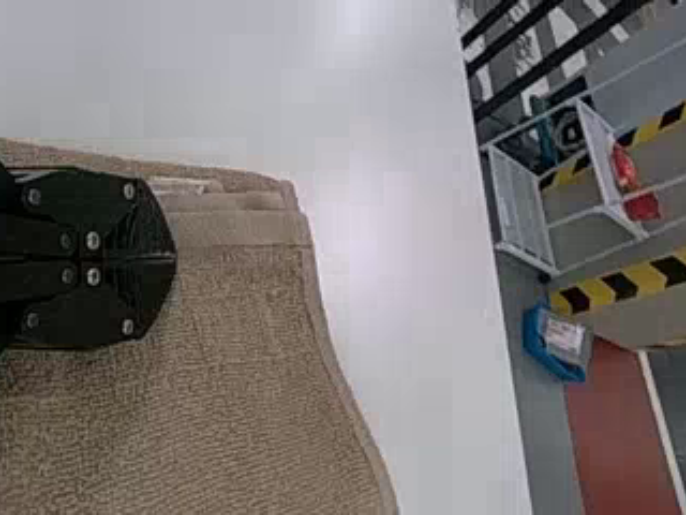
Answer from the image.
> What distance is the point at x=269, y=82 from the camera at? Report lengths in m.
0.321 m
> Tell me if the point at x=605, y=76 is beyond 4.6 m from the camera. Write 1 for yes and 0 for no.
0
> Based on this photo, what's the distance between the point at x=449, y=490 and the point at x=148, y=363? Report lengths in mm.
197 mm
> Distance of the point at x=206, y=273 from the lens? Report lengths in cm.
22.6 cm
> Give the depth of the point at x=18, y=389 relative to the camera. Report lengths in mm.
170 mm
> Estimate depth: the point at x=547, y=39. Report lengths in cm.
335.7 cm
